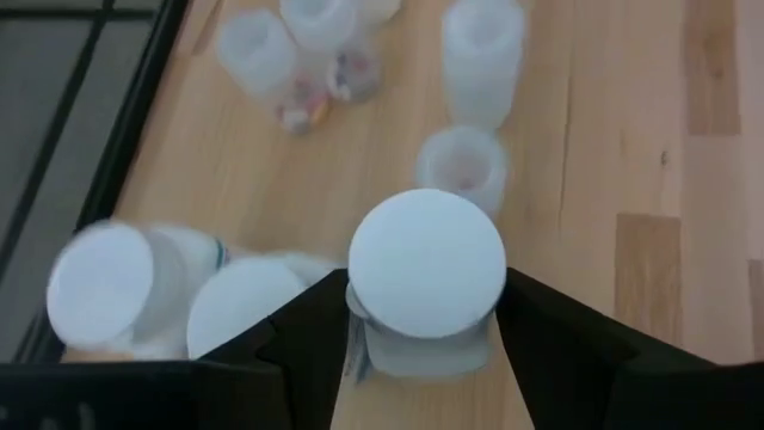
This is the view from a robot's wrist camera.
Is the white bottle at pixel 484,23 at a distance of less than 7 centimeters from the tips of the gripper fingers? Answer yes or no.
No
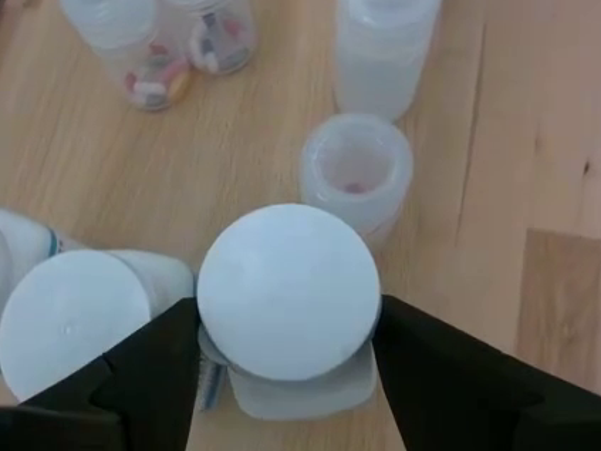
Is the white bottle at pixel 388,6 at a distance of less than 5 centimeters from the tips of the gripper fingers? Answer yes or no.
No
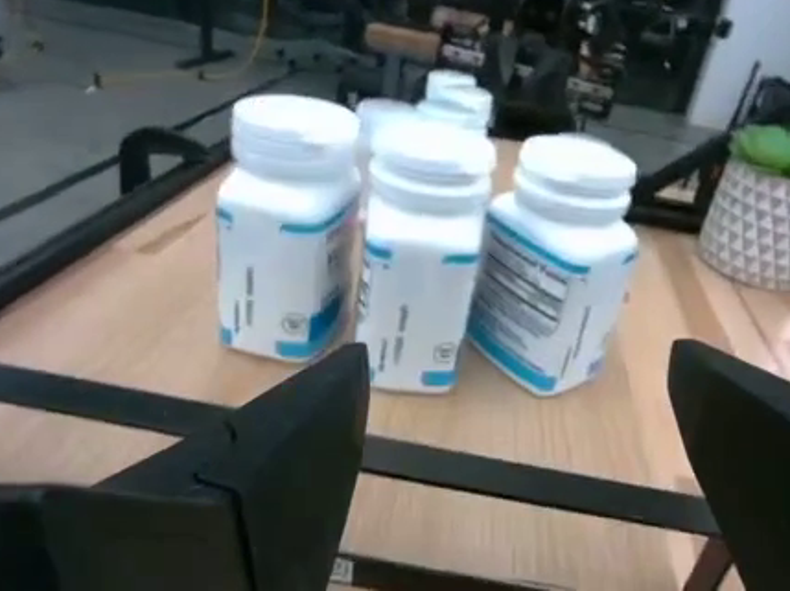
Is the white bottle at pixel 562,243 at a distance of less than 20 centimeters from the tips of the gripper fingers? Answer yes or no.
Yes
